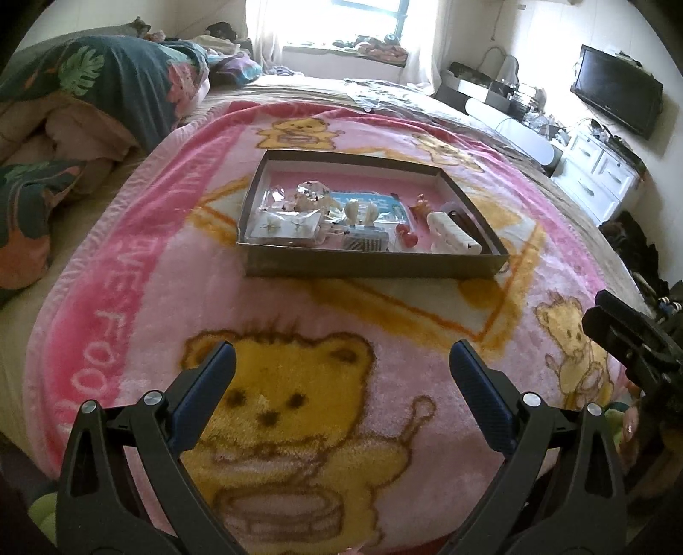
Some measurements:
1. From the camera's point of view, is the spot at pixel 231,157 or the spot at pixel 350,225 farther away?
Options: the spot at pixel 350,225 | the spot at pixel 231,157
the spot at pixel 231,157
2. Between the shallow cardboard box @ 371,265 and the spot at pixel 470,372, which is at greater depth?
Options: the spot at pixel 470,372 | the shallow cardboard box @ 371,265
the shallow cardboard box @ 371,265
3. Estimate, in the real 3D scene, the distance from the spot at pixel 450,77 to the white hair clip @ 453,234.
Options: 114.0in | 62.8in
114.0in
4. In this image, which is closer: the spot at pixel 187,170 or the white flower card @ 283,224?
Options: the spot at pixel 187,170 | the white flower card @ 283,224
the white flower card @ 283,224
5. Assess if the white hair clip @ 453,234 is at a larger distance from the camera than the spot at pixel 450,77.
Options: No | Yes
No
6. how far away is the spot at pixel 210,397 from the camera in this shot
Options: 3.2in | 4.8in | 7.0in
3.2in
